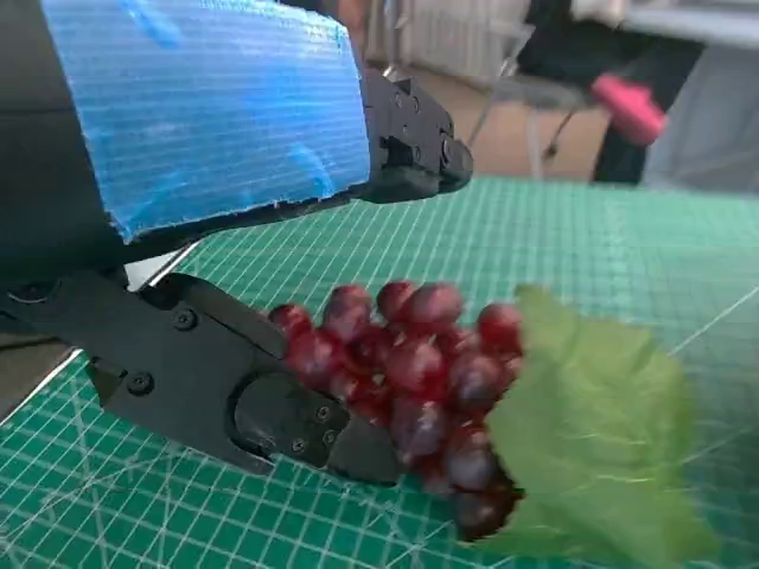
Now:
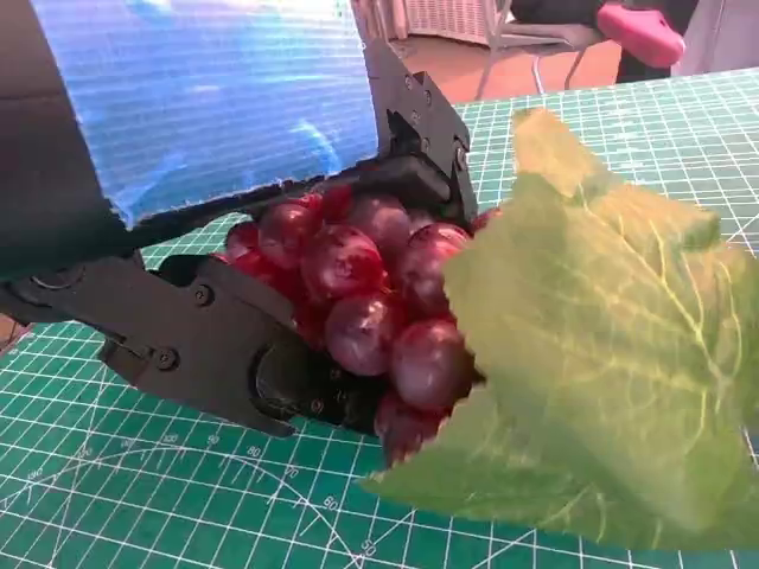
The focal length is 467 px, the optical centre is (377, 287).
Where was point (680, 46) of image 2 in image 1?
[659, 128]
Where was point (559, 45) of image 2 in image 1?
[553, 102]
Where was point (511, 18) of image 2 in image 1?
[516, 67]
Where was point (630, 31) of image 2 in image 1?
[619, 106]
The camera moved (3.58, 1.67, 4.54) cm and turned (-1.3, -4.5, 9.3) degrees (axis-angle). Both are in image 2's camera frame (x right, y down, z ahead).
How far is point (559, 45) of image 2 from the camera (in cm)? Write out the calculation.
Same point in image 1: (553, 102)
Lens distortion: small
With the camera's turn undone = (553, 102) rotated by (1.3, 4.5, -9.3) degrees = (563, 53)
Disparity in y = 53 - 45 = 8 px, too small to triangulate
Depth ≈ 163.8 cm
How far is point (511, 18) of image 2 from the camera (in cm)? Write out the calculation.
Same point in image 1: (516, 67)
Lens distortion: small
With the camera's turn undone = (516, 67) rotated by (1.3, 4.5, -9.3) degrees = (519, 25)
Disparity in x = 519 - 511 = 8 px, too small to triangulate
Depth ≈ 177.6 cm
